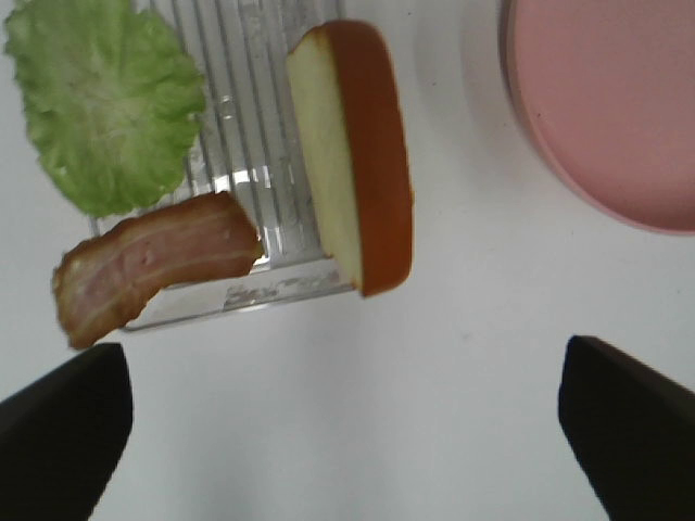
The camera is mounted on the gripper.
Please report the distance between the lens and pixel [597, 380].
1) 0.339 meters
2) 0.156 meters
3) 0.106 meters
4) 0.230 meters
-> 3)
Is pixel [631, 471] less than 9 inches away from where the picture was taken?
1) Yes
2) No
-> 1)
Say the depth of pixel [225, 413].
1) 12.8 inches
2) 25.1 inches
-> 1)
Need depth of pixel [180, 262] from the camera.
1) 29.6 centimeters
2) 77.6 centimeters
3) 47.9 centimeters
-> 1)
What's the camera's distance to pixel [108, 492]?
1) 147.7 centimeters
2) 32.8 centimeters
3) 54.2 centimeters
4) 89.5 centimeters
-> 2)
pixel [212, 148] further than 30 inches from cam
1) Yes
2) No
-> 2)
